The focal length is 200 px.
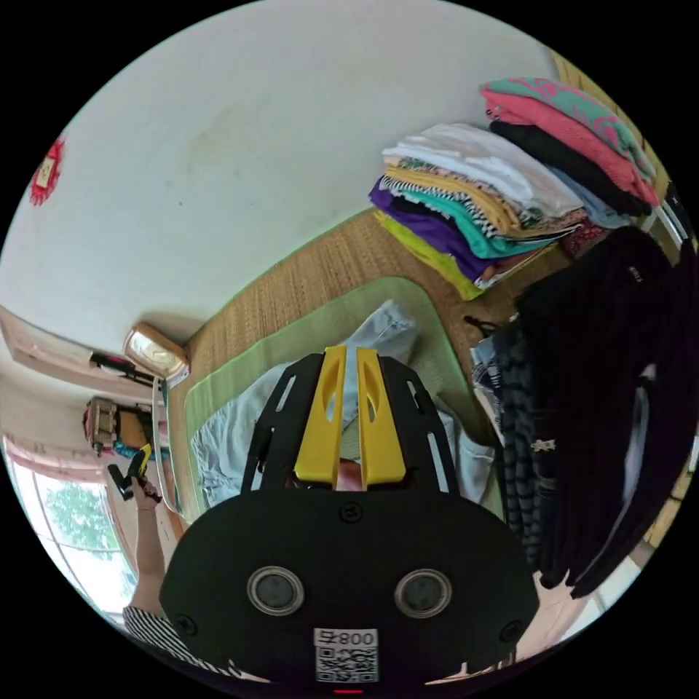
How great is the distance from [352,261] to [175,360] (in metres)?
1.078

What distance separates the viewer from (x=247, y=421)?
591mm

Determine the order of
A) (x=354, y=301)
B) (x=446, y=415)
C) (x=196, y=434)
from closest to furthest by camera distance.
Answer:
(x=446, y=415), (x=354, y=301), (x=196, y=434)

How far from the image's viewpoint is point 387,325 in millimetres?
441

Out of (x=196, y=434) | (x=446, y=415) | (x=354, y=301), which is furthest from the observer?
(x=196, y=434)

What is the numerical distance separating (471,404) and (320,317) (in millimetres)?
433

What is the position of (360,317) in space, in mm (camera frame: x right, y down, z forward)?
(20, -93, 503)

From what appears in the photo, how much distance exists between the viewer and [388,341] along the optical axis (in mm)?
432

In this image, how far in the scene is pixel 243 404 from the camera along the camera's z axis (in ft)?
2.031

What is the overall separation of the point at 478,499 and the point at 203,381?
3.508 feet

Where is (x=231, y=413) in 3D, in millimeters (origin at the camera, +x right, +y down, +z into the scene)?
(-430, 211, 637)

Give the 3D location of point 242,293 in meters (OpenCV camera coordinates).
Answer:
(-0.487, -0.271, 0.801)

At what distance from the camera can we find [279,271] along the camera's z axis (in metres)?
0.709

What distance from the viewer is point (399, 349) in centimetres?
42.3

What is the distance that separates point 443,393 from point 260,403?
0.505m

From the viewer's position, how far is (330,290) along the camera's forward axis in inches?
22.46

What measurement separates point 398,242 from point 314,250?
0.994 feet

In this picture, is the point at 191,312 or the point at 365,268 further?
the point at 191,312

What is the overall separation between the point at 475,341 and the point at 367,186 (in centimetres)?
54.3

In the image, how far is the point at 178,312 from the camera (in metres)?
0.758

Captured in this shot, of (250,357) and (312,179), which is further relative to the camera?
(250,357)

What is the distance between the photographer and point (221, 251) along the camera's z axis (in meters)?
0.589
